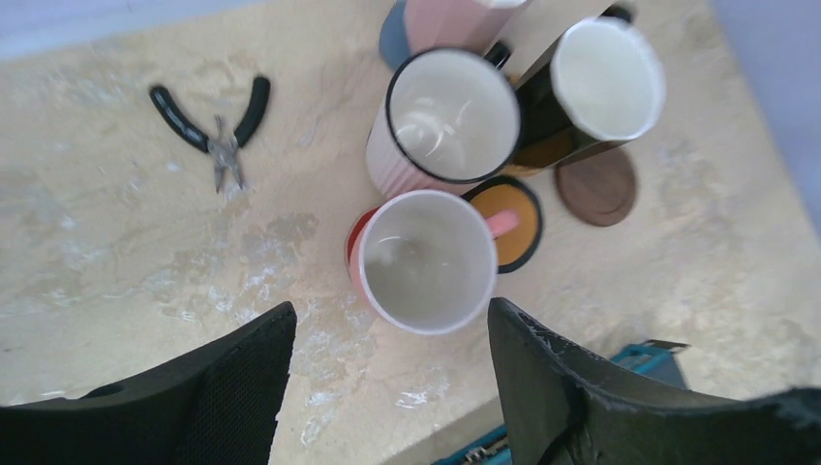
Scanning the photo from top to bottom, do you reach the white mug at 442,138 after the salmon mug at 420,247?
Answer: No.
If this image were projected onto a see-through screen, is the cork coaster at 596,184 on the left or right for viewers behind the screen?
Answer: Left.
